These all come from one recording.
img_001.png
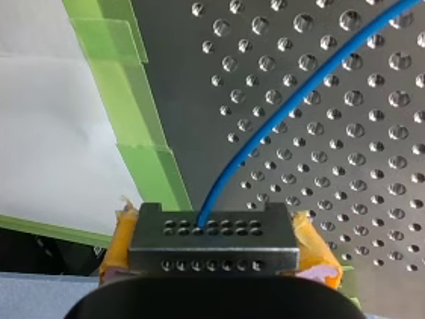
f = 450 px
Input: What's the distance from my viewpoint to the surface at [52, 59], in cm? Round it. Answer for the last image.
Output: About 29 centimeters
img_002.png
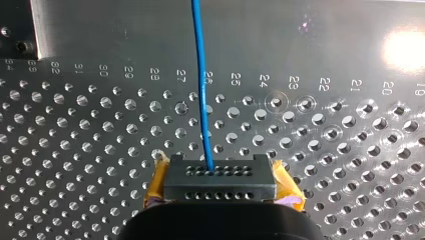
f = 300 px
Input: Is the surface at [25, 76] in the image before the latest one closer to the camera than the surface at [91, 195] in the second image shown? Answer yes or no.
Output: No
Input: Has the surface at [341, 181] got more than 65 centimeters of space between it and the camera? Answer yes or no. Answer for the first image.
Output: No
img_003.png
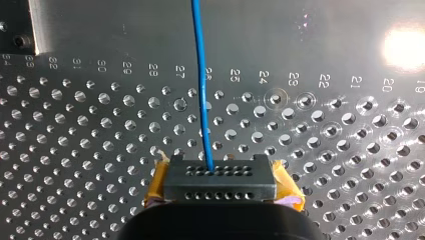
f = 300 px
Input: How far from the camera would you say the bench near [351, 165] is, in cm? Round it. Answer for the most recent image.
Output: About 22 centimeters
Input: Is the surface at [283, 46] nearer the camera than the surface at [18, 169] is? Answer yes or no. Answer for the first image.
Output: Yes
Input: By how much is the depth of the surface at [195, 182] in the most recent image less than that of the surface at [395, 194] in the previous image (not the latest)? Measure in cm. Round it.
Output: 12 centimeters
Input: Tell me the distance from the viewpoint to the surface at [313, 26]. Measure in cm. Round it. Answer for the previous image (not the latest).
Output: About 19 centimeters
